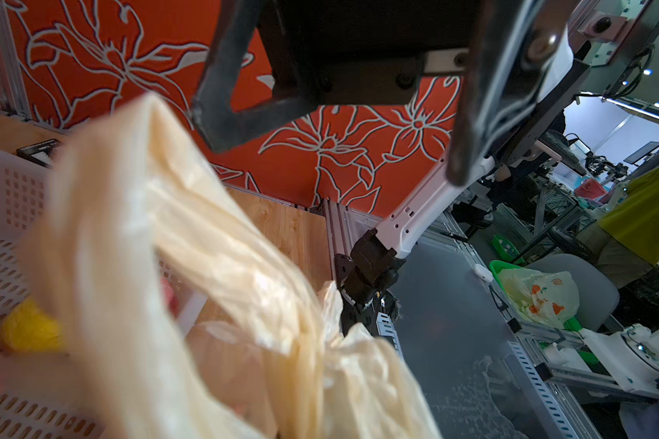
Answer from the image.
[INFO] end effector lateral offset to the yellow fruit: left: 27.8 cm
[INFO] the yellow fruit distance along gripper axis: 12.7 cm
